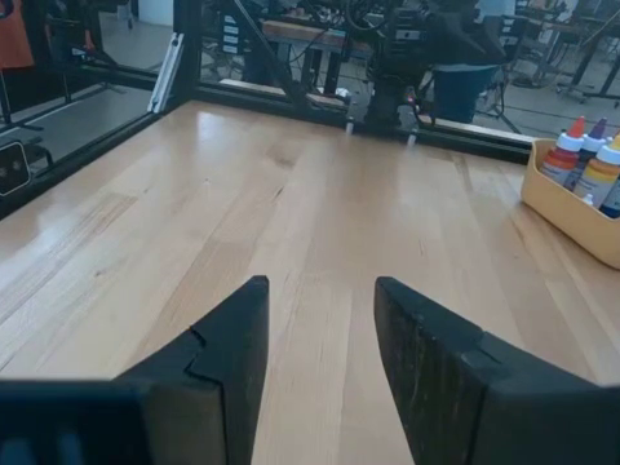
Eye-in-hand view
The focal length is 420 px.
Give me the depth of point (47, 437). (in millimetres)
33 mm, roughly.
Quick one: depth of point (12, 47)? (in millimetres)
Around 2086 mm.
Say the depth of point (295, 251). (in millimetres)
400 mm or so.
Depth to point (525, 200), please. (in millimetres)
Close to 579 mm.
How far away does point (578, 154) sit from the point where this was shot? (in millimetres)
About 542 mm from the camera.
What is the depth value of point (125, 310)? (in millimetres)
The camera is 296 mm from point (125, 310).
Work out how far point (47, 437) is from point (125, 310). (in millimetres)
Estimated: 288 mm.
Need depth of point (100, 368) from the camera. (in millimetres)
Estimated at 251 mm.
